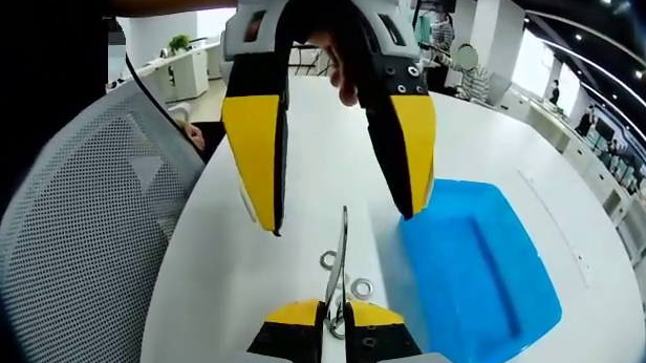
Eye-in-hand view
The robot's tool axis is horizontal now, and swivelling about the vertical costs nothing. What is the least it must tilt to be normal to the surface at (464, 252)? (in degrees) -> around 90 degrees
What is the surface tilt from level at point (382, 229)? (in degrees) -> around 0 degrees
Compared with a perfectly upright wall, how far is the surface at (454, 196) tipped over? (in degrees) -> around 7 degrees
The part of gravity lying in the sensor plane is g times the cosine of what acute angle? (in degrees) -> around 40 degrees
